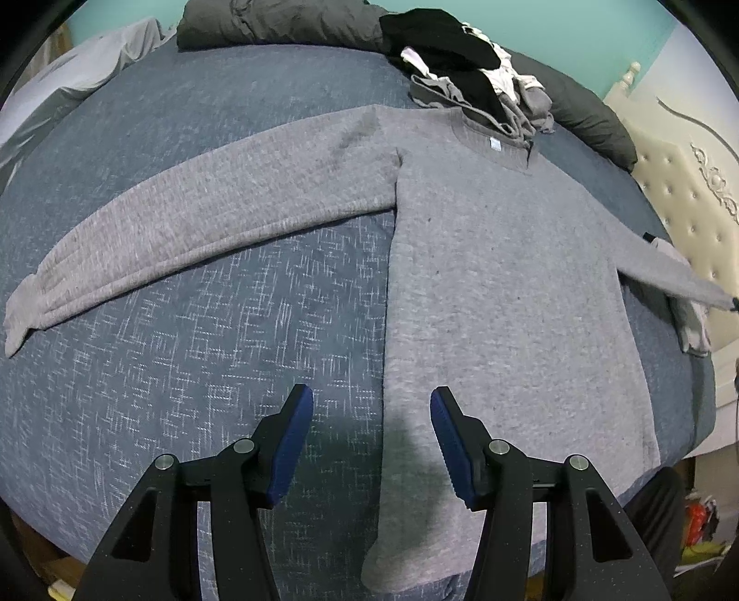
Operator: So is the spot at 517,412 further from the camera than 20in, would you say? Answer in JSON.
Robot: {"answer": false}
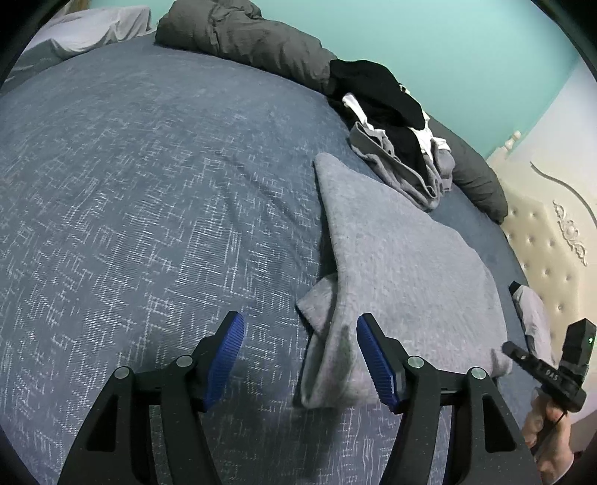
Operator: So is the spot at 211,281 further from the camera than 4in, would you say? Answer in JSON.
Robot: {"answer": true}
